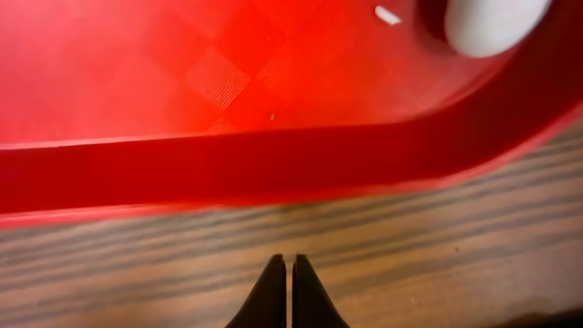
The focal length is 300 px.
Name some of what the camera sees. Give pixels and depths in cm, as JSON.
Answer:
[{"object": "grained wood tabletop", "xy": [411, 255], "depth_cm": 12.8}]

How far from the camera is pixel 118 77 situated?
0.235 ft

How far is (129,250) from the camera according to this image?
0.108 meters

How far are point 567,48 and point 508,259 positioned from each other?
0.105m

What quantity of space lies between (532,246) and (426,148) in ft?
0.320

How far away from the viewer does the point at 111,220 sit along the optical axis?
99mm

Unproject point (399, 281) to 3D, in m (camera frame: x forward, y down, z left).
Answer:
(0.138, 0.055, -0.051)

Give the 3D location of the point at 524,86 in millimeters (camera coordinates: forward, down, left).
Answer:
(76, -20, -60)

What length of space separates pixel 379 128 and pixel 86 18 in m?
0.077

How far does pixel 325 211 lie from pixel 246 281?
0.163 ft

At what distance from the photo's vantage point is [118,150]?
80mm

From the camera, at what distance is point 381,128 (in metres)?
0.086

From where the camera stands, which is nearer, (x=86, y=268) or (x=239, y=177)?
(x=239, y=177)

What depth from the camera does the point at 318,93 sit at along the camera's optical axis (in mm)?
79

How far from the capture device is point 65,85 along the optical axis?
0.071 m

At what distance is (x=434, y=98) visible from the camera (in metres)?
0.084

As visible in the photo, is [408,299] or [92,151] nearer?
[92,151]

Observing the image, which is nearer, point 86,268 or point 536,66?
point 536,66
